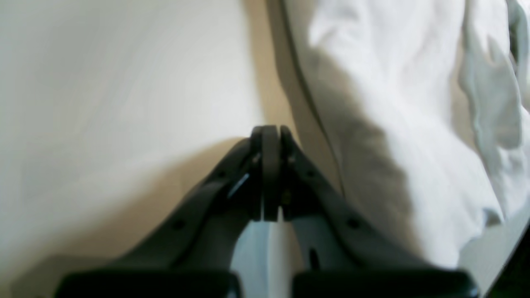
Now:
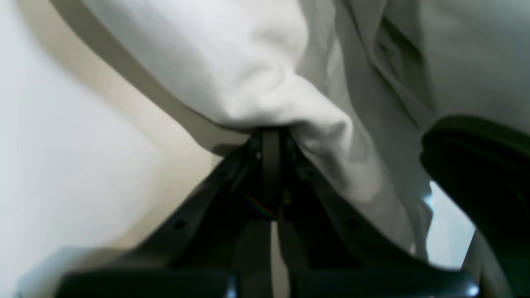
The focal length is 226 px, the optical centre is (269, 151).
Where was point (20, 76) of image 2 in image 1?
out of view
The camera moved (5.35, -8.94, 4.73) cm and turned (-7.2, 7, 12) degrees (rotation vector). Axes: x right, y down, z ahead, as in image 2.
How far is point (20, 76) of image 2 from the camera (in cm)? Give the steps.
Match in image 1: out of view, so can't triangulate
Estimated depth ≈ 7.7 cm
